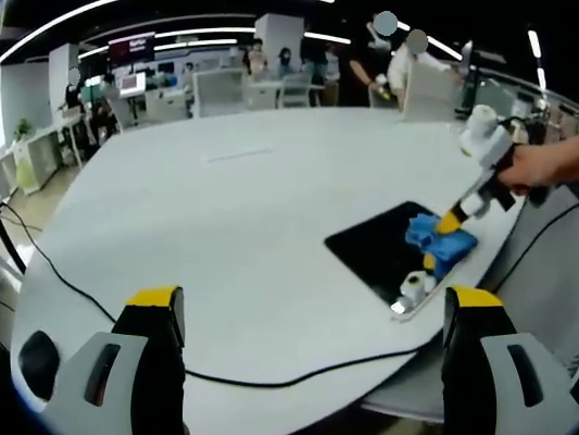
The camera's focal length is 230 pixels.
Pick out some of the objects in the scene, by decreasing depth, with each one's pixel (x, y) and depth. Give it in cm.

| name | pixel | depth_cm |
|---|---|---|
| gray office chair | [293, 92] | 312.0 |
| gray office chair | [219, 91] | 167.7 |
| gray office chair | [376, 101] | 160.9 |
| gray office chair | [120, 108] | 154.4 |
| gray office chair | [432, 95] | 122.8 |
| black mat | [376, 249] | 31.1 |
| blue cloth | [448, 249] | 28.2 |

